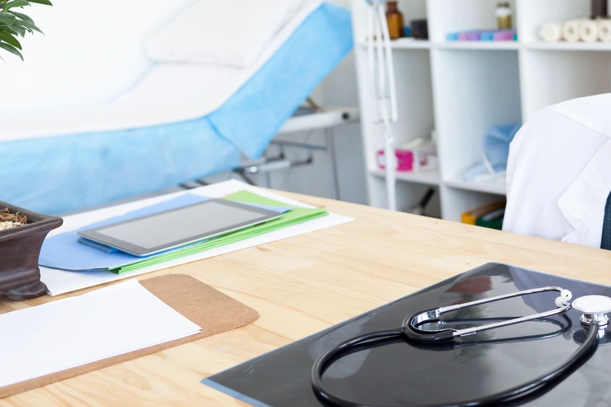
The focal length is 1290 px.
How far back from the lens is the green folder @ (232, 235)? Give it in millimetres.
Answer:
I'd say 1723 millimetres.
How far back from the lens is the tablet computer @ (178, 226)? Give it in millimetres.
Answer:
I'd say 1759 millimetres.
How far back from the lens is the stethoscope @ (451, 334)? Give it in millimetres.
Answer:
I'd say 1323 millimetres.
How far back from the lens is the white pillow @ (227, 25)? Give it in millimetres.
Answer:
I'd say 3326 millimetres.
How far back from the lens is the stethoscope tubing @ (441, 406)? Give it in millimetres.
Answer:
I'd say 1198 millimetres.
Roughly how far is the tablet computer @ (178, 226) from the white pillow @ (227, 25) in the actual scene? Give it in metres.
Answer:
Straight line: 1.661 metres.
